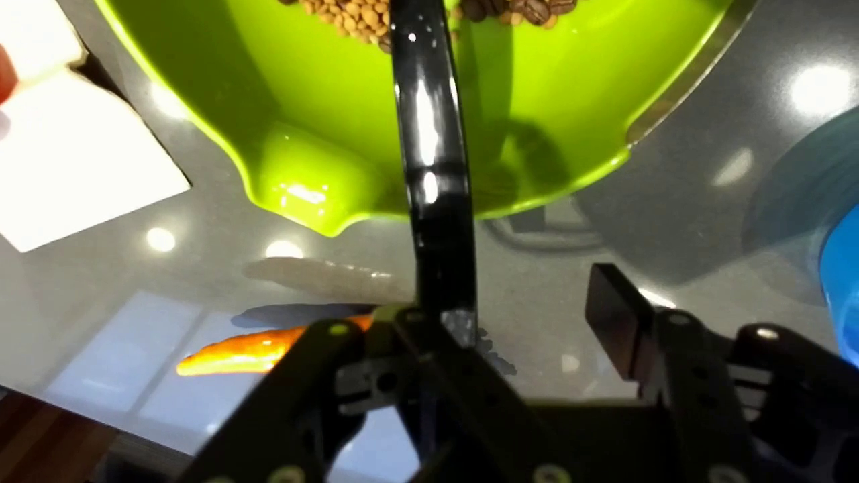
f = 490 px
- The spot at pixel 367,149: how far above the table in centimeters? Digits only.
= 5.5
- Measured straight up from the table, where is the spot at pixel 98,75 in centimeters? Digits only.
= 0.0
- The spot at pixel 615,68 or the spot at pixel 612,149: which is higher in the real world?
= spot at pixel 612,149
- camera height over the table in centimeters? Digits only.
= 22.8
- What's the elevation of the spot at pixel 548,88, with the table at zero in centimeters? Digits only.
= 4.0
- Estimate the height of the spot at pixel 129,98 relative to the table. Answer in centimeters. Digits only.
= 0.0
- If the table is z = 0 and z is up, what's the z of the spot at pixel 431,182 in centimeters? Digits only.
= 10.2
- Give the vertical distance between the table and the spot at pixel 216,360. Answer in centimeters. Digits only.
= 5.4
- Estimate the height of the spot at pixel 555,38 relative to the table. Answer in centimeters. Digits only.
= 1.9
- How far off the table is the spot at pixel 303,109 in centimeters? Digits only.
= 4.8
